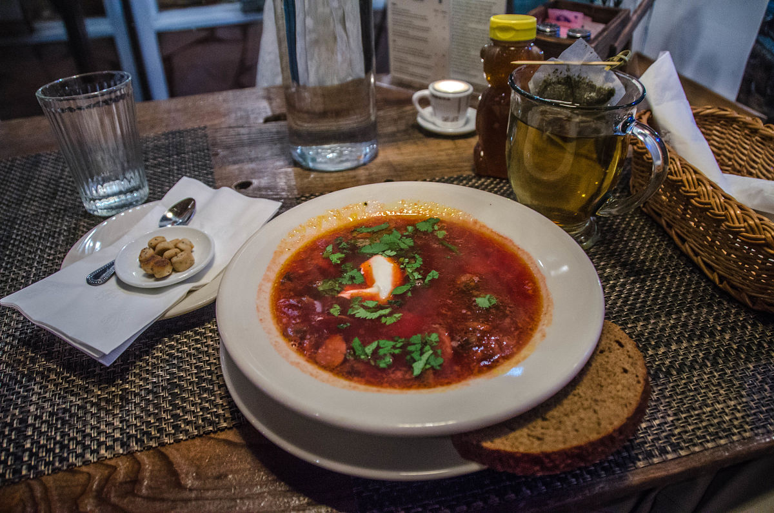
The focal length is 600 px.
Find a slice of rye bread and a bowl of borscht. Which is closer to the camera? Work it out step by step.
Slice of rye bread: pixel (571, 417), depth ≈ 32.3 cm
Bowl of borscht: pixel (411, 309), depth ≈ 38.4 cm
Comparison: 32.3 < 38.4
Closer to the camera: slice of rye bread
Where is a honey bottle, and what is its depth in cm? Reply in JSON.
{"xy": [498, 90], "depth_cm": 56.4}
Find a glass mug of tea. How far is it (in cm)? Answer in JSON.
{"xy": [576, 154], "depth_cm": 45.6}
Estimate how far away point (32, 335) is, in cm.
41.8
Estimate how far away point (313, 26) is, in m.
0.57
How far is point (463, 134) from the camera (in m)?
0.70
